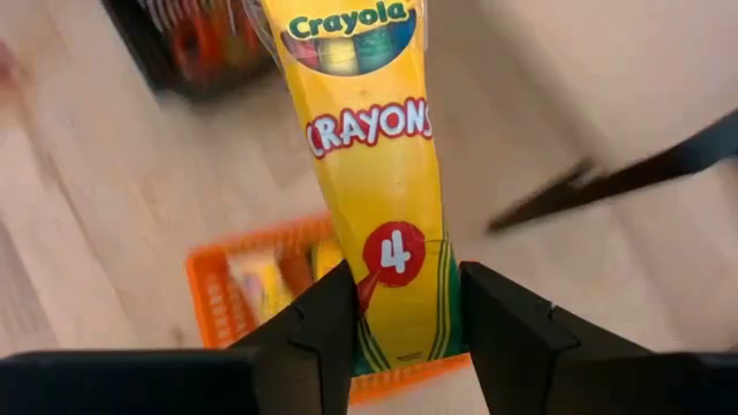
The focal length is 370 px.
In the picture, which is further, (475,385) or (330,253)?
(475,385)

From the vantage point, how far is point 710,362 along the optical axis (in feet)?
0.11

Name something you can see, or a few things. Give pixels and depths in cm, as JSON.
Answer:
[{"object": "yellow crayon packet", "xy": [375, 173], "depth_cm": 8.4}]

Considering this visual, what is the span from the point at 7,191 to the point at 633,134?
507 millimetres

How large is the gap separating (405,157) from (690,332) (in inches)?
13.28

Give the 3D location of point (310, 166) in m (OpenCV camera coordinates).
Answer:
(-0.048, -0.035, 0.298)

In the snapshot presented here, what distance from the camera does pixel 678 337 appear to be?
0.29m

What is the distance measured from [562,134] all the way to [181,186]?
31.5 centimetres

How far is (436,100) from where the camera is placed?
31.5 centimetres

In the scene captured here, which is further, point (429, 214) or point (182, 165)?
point (182, 165)

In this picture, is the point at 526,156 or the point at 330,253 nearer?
the point at 330,253

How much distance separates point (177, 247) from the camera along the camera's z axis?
281 millimetres

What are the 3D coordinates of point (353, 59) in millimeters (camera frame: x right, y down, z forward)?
(-4, -33, 81)

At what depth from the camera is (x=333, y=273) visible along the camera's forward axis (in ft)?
0.30

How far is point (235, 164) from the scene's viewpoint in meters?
0.29

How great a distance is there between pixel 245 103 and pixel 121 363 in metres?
0.30

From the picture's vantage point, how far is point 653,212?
1.008ft

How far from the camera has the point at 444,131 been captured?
0.31 metres
